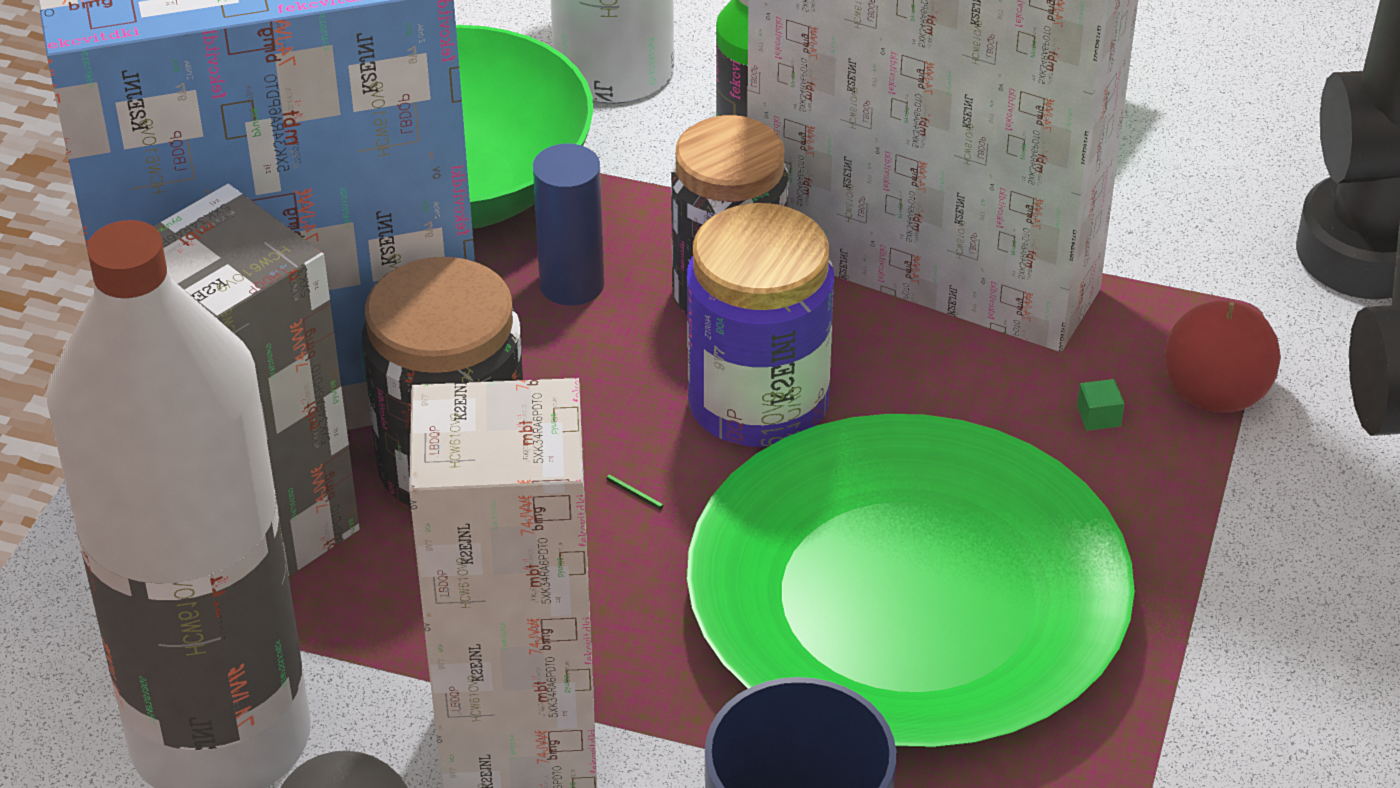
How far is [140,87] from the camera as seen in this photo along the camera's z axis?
1307mm

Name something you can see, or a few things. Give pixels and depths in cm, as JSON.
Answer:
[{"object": "cylinder", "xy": [569, 223], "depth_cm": 152.1}, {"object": "plate", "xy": [914, 574], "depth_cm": 141.3}]

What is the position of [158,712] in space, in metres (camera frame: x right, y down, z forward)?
(-0.247, 0.145, 1.274)

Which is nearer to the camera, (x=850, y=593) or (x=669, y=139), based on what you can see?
(x=850, y=593)

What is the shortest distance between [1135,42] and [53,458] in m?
1.184

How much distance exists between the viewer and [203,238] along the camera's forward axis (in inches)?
51.77

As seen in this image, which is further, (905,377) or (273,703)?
(905,377)

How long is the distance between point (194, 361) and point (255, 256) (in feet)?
0.525

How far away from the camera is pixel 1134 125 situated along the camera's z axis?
1.676 m

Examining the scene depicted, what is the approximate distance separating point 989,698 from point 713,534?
0.166m

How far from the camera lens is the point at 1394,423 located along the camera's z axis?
1282mm

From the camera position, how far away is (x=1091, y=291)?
61.10 inches

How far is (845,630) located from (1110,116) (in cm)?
30.7

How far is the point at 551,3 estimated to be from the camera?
1.669 meters

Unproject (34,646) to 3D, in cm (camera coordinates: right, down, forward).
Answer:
(-33.0, 12.5, 138.6)

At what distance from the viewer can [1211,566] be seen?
1422 mm

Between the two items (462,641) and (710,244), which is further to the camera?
(710,244)

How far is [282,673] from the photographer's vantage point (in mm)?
1289
